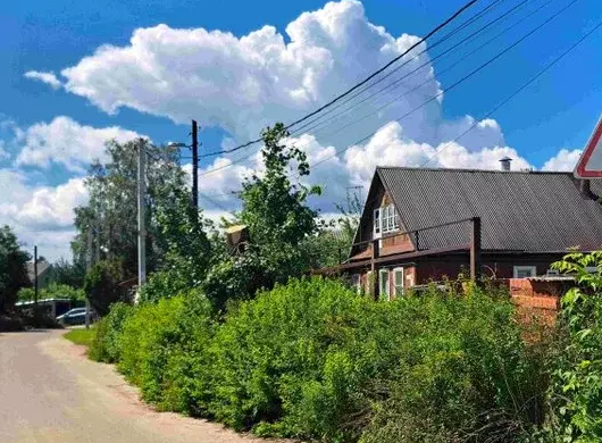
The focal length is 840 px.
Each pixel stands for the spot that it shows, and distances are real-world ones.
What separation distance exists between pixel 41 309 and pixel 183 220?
205 ft

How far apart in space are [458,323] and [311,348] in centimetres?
238

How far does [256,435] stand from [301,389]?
5.30 feet

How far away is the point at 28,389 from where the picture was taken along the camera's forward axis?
19.7 m

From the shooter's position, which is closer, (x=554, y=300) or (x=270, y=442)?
(x=554, y=300)

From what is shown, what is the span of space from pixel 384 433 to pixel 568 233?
32.0m

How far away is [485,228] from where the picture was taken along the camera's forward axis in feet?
124

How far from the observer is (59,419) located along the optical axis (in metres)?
13.8

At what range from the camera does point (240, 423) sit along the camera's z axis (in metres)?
11.8

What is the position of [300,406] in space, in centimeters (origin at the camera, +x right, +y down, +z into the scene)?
(-1, 220, 994)

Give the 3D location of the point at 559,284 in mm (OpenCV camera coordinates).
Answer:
(3114, 781, 10523)

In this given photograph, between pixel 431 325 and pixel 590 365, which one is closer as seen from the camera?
pixel 590 365

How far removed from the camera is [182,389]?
14.1 metres

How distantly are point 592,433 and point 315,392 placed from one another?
3.74m

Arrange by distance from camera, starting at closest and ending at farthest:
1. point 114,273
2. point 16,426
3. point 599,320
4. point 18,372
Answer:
1. point 599,320
2. point 16,426
3. point 18,372
4. point 114,273

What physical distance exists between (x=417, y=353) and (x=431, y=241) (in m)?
28.2

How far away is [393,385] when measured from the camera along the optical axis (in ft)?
28.3

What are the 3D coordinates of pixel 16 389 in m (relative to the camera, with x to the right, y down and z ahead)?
(-6.96, 4.09, 19.81)

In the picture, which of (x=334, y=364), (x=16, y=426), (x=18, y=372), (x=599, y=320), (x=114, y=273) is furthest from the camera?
(x=114, y=273)

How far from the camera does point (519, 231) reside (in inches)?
1500

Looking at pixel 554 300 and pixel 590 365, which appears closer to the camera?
pixel 590 365

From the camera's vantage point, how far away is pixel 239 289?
16577 mm

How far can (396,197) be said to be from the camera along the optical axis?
3752 centimetres
